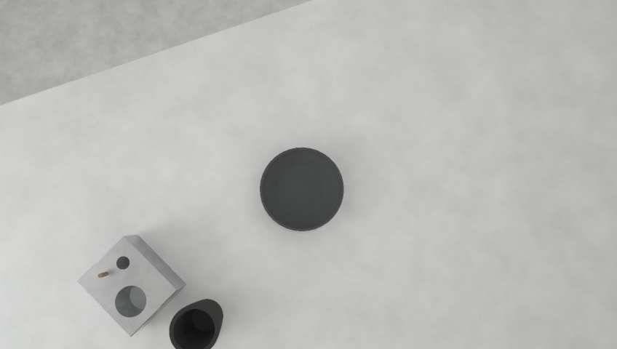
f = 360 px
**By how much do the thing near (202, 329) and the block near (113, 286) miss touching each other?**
about 2.1cm

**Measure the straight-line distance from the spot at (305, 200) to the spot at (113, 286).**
about 25.5cm

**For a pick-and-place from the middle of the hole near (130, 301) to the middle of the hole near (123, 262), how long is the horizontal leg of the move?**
about 4.6cm

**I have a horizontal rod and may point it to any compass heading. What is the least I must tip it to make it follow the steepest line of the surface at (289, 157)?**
about 51°

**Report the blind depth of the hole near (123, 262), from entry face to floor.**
about 2.2cm

